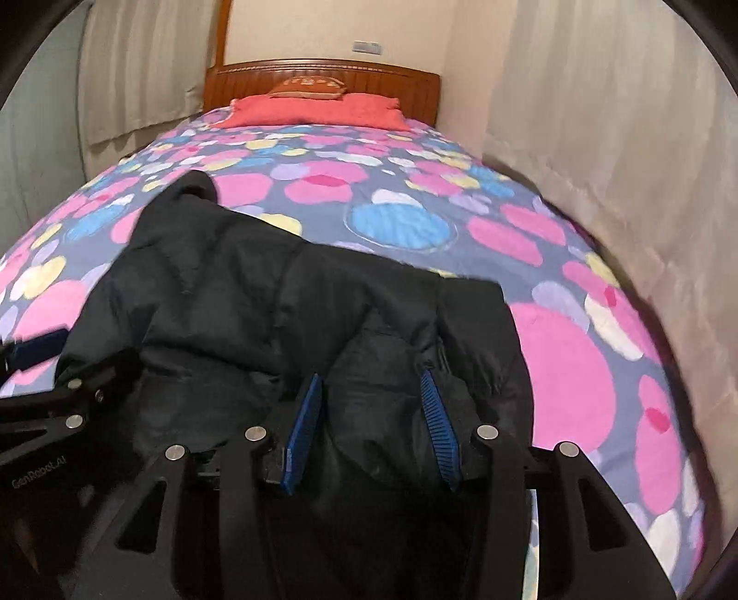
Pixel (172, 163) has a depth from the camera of 0.55m.
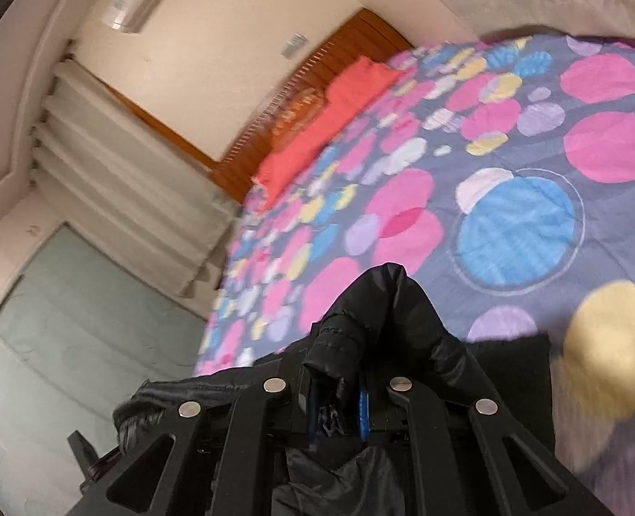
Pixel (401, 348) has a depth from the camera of 0.10m.
